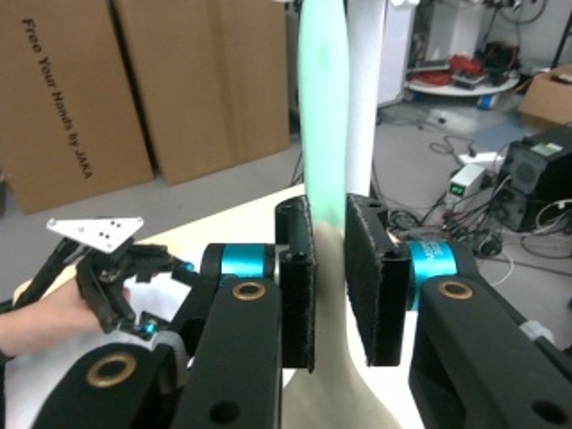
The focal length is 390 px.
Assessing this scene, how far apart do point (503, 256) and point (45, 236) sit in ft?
6.397

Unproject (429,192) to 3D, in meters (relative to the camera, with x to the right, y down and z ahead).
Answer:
(0.712, -0.111, 1.920)

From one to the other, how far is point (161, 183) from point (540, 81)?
2338mm

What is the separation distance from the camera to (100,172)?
6.259ft

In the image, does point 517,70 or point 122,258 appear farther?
point 517,70

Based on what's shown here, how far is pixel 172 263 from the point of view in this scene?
0.485 m

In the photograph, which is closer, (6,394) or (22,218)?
(6,394)

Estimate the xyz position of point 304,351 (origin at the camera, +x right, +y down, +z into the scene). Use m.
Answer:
(0.004, 0.028, 0.079)

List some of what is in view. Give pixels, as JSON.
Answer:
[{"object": "spatula", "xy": [324, 115]}]

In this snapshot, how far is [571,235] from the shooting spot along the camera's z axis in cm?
159.7

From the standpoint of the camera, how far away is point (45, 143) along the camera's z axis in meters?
1.711

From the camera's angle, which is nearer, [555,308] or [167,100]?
[555,308]

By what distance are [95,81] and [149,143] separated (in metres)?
0.440

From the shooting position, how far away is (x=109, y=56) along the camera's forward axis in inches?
65.47

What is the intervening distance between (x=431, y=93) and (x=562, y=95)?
0.836 m

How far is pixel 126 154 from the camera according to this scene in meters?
1.929

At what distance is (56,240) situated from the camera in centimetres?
169.9

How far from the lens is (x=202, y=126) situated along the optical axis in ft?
6.283
